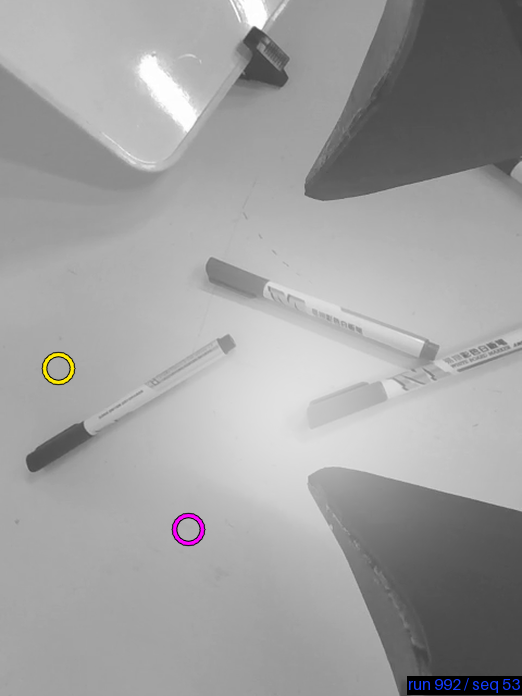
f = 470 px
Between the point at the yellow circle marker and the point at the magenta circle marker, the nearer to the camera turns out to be the point at the magenta circle marker.
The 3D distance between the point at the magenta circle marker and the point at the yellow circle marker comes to 13.4 cm.
